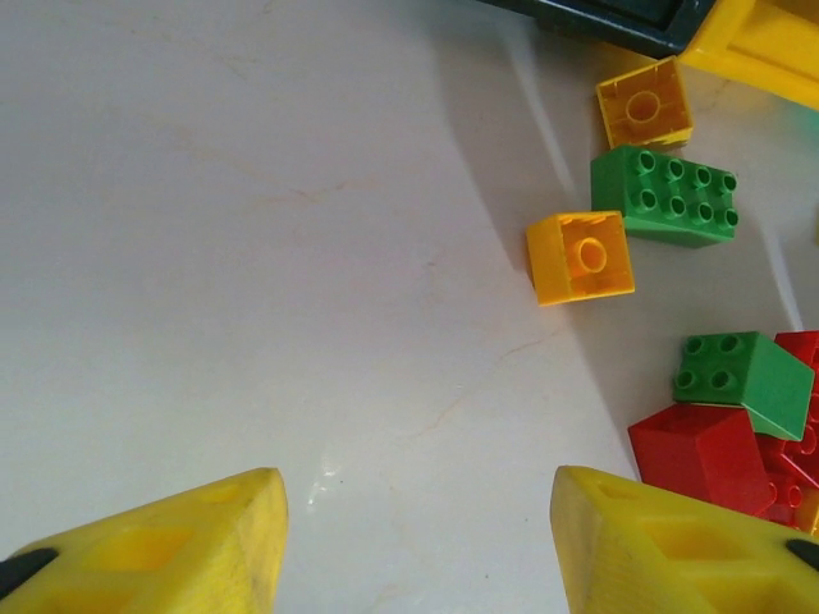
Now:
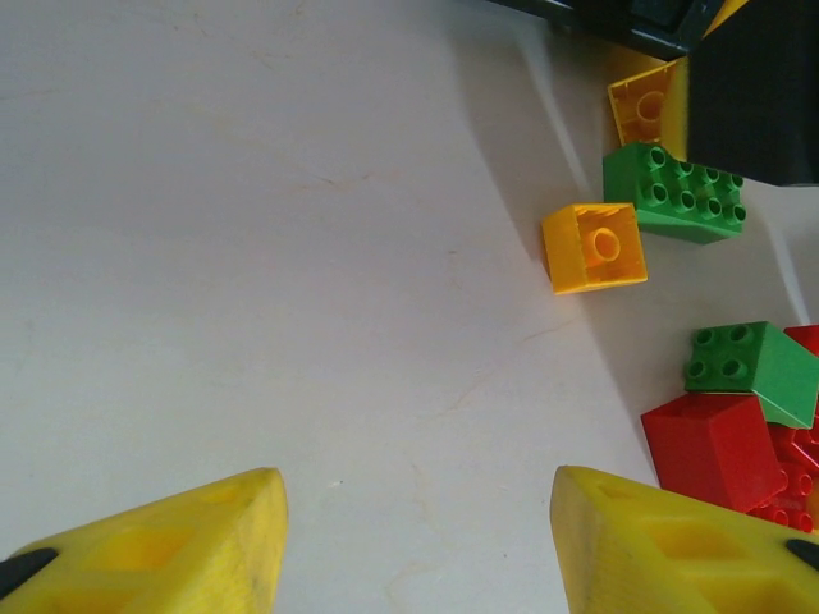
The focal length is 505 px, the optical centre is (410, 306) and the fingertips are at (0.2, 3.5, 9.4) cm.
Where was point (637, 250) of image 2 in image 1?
[625, 260]
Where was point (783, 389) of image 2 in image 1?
[773, 401]
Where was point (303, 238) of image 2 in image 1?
[274, 253]
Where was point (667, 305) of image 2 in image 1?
[656, 313]
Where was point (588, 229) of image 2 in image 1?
[574, 239]
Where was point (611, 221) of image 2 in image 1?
[597, 230]
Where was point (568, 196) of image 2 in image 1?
[554, 200]
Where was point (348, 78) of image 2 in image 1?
[321, 83]
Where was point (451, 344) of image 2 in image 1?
[430, 360]
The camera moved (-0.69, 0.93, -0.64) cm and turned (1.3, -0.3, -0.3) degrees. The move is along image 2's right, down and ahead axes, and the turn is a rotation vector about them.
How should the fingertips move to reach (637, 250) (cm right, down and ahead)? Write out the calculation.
In image 1: (625, 260)
Lens distortion: small
With the camera's turn undone = (625, 260) rotated by (-1.3, 0.3, 0.3) degrees = (628, 273)
Disparity in y = 273 - 250 = 23 px
Pixels from centre = 273 - 306 = -33 px
Depth = (focal length * move down - pixels from centre * move ahead) / disparity = (505 * 0.93 - (-33) * (-0.64)) / 23 = (469.65 - 21.12) / 23 = 448.53 / 23 = 19.5 cm
Right of the camera = (x - centre x) * depth / focal length = (637 - 410) * 19.5 / 505 = 8.8 cm
Down from the camera = (y - centre y) * depth / focal length = (250 - 306) * 19.5 / 505 = -2.2 cm
From the fingertips = (right, down, depth) - fingertips = (8.8, -2.2, 19.5) - (0.2, 3.5, 9.4) = (8.6, -5.7, 10.1) cm
Between the fingers? no
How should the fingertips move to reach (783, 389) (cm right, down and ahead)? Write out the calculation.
In image 1: (773, 401)
Lens distortion: small
With the camera's turn undone = (773, 401) rotated by (-1.3, 0.3, 0.3) degrees = (778, 415)
Disparity in y = 415 - 389 = 26 px
Pixels from centre = 415 - 306 = 109 px
Depth = (focal length * move down - pixels from centre * move ahead) / disparity = (505 * 0.93 - 109 * (-0.64)) / 26 = (469.65 - (-69.76)) / 26 = 539.41 / 26 = 20.7 cm
Right of the camera ~ 15.5 cm
Down from the camera ~ 3.5 cm
From the fingertips = (right, down, depth) - fingertips = (15.5, 3.5, 20.7) - (0.2, 3.5, 9.4) = (15.3, 0.0, 11.3) cm
Between the fingers? no
